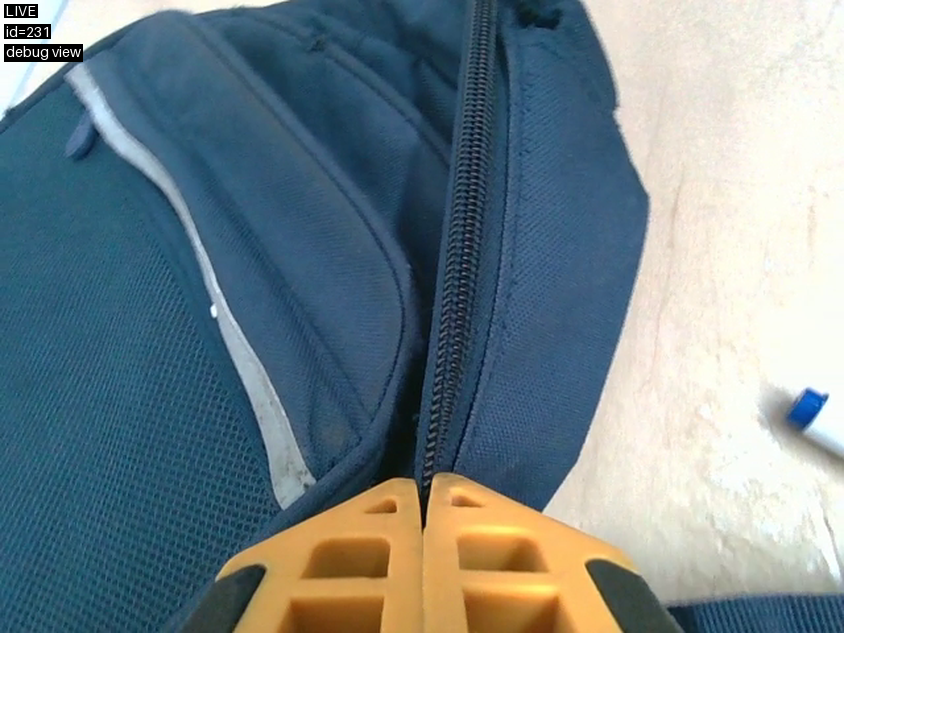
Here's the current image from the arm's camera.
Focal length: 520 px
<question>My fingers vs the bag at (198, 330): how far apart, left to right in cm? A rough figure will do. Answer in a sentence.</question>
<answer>To line the gripper up with the bag at (198, 330), it needs to move 7 centimetres to the left.</answer>
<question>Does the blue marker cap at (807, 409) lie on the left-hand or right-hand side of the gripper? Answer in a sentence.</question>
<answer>To center on the blue marker cap at (807, 409), the arm must translate right.</answer>
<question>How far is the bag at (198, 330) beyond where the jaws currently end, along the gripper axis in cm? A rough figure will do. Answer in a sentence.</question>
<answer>The forward distance from the fingertips along the approach axis to the bag at (198, 330) is 7 centimetres.</answer>
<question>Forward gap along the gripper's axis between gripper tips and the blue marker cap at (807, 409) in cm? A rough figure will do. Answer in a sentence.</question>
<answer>The axial distance from the jaws to the blue marker cap at (807, 409) is 5 centimetres.</answer>
